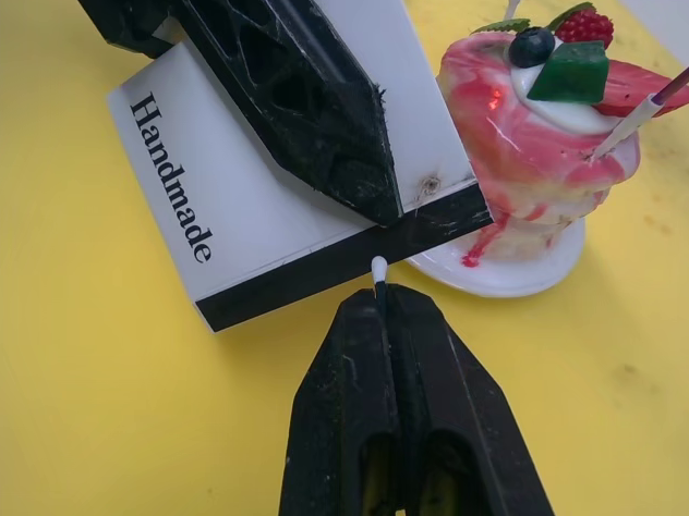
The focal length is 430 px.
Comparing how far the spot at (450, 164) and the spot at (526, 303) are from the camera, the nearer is the spot at (450, 164).
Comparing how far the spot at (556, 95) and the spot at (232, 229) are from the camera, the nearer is the spot at (232, 229).
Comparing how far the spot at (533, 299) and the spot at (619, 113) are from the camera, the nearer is the spot at (619, 113).
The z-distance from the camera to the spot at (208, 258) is 10.8 centimetres.
